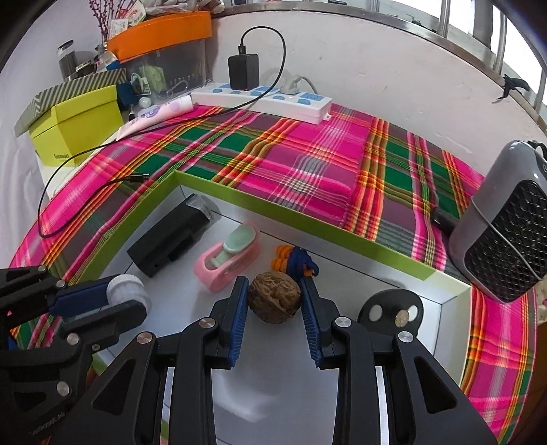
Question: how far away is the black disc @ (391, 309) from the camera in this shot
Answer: 0.099 metres

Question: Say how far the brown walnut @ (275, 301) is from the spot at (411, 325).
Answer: 0.086 metres

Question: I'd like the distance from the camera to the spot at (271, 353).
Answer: 0.108 metres

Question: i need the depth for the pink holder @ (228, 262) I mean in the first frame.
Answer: 0.125 metres

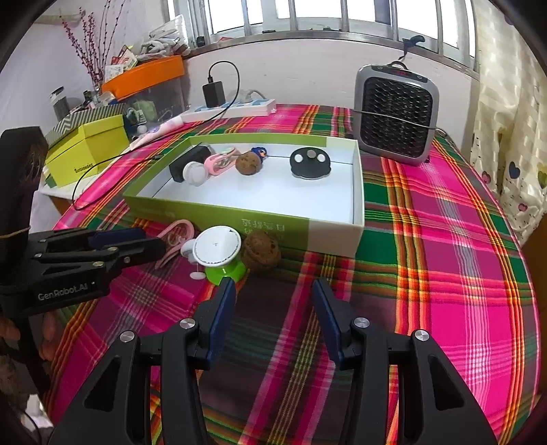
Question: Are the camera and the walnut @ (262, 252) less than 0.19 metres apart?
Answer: yep

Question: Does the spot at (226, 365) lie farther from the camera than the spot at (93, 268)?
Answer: yep

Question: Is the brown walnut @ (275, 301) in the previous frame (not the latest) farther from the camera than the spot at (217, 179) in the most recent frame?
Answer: nope

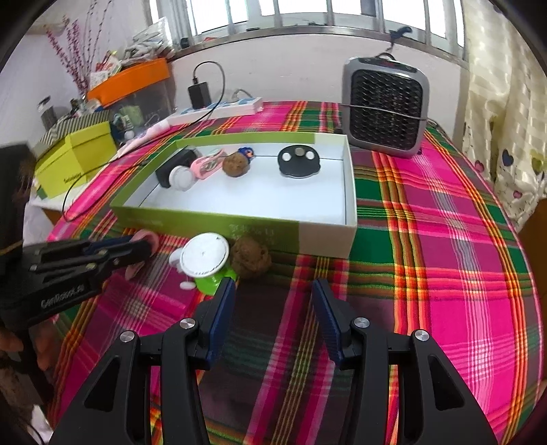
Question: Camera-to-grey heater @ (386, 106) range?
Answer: 0.197 metres

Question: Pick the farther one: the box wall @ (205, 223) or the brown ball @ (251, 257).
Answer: the box wall

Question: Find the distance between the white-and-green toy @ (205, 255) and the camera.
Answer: 0.128 metres

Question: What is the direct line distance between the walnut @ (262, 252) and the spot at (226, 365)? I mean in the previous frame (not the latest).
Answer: 0.078 metres

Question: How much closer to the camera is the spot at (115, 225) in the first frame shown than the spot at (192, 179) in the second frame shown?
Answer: 0.069 metres

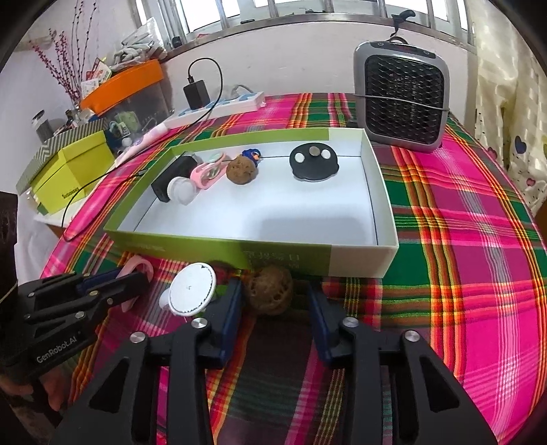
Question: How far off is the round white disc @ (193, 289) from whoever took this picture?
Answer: 0.105 metres

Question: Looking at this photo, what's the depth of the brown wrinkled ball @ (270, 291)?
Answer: 0.104 metres

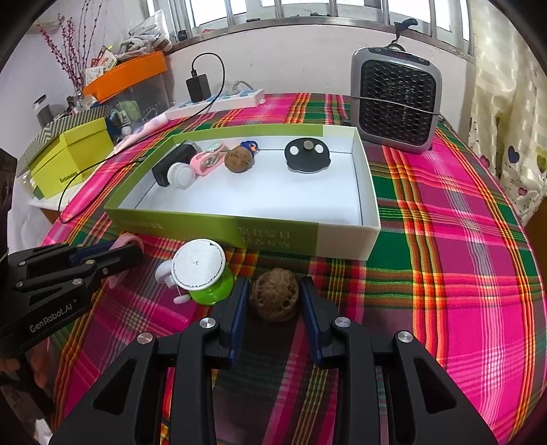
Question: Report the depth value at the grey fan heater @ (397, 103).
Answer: 0.177 metres

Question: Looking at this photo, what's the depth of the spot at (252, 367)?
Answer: 0.101 metres

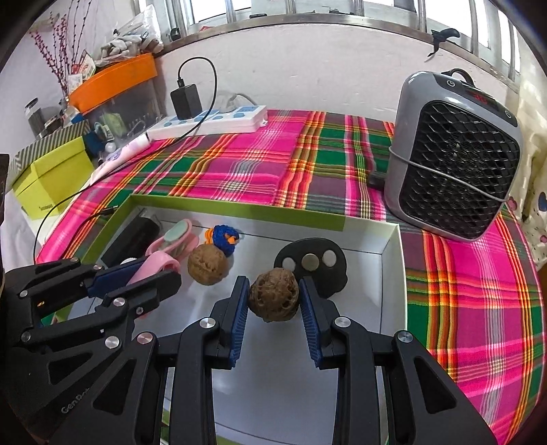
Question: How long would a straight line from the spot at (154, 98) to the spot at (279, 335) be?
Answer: 0.622 metres

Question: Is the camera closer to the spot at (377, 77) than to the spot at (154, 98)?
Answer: yep

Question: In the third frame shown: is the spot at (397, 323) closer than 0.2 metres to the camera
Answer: yep

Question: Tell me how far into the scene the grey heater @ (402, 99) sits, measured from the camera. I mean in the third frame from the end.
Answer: 0.161 metres

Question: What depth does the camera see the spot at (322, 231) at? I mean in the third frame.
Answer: 0.135 metres

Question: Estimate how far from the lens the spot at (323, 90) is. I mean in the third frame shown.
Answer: 0.475 metres

